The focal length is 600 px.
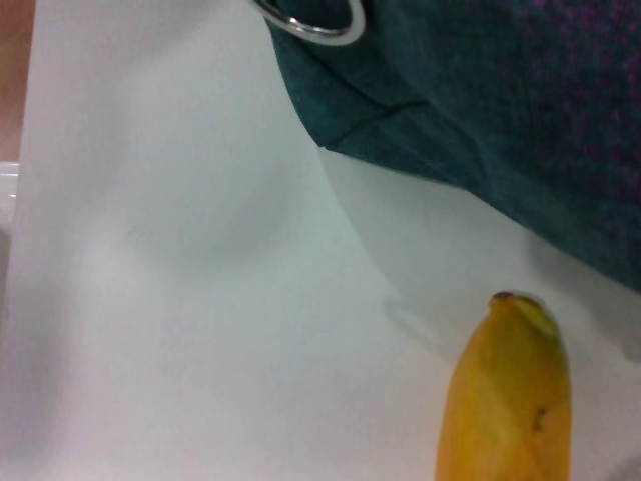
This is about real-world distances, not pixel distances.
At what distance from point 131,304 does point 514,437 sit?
13.4cm

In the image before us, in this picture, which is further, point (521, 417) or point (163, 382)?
point (163, 382)

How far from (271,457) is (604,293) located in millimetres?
125

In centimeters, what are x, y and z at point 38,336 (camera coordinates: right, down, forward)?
(-10.2, 3.3, 21.7)

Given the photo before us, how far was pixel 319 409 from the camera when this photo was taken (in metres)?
0.21

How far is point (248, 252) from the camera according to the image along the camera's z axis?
0.704 ft

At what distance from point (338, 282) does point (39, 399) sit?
0.11 metres

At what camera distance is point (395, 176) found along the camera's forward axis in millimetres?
215

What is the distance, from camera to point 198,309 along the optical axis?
21.4cm

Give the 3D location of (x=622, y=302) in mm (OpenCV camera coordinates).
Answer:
(99, 20, 206)

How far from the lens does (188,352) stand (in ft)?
0.70

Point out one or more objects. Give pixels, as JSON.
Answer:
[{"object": "bag", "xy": [501, 99]}]

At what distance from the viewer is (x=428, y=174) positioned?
20.9cm

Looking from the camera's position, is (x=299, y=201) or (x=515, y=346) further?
(x=299, y=201)

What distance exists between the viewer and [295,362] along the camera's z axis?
20.9 cm

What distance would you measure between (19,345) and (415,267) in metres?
0.14

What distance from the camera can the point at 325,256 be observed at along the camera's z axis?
213mm
